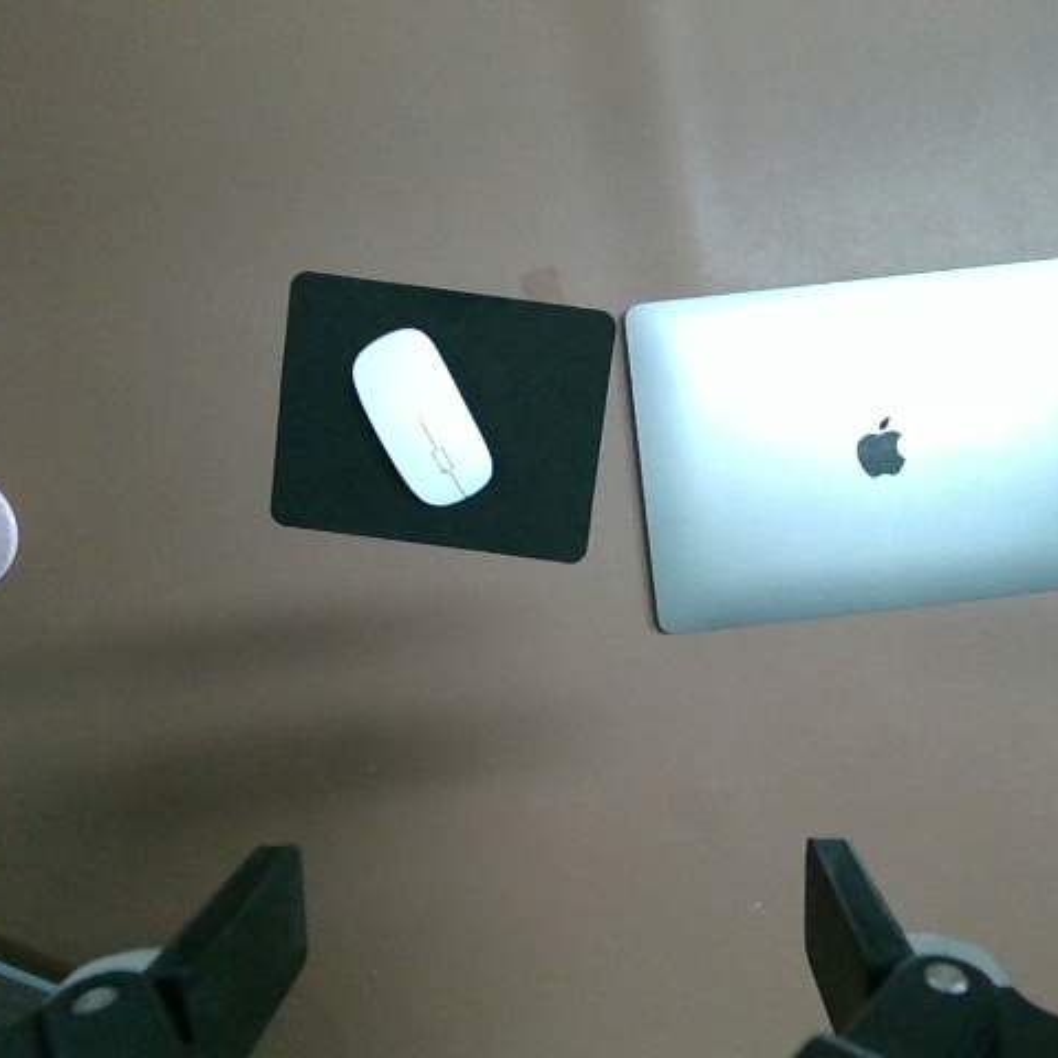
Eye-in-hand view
Question: Does the mouse measure less than 30 mm from side to side? Answer yes or no.
Answer: no

Question: Camera-to-laptop range? No need to be exact.
Answer: 544 mm

Question: How long is the mouse? No need to be exact.
Answer: 112 mm

Question: Give the 3D distance separating the laptop near (x=862, y=446) and the mouse near (x=413, y=402). No need to be exact.
Answer: 283 mm

Question: Tell me the distance from the viewpoint to the mouse. No need to be exact.
Answer: 522 mm

